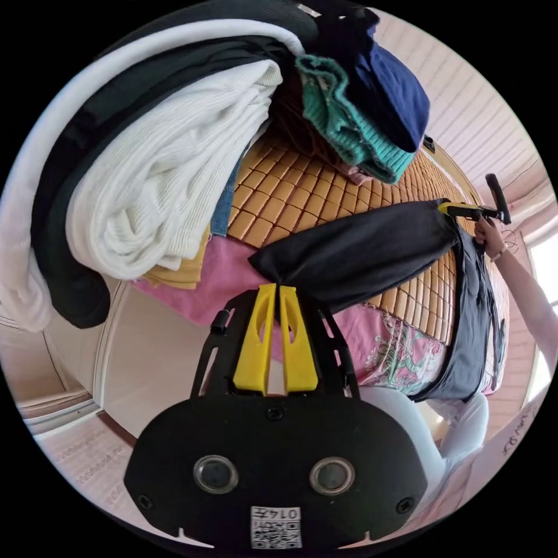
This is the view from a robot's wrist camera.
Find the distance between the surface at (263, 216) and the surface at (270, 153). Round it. about 0.14 m
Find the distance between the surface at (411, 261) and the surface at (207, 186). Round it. about 0.29 m
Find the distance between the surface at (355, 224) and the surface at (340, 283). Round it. about 0.09 m
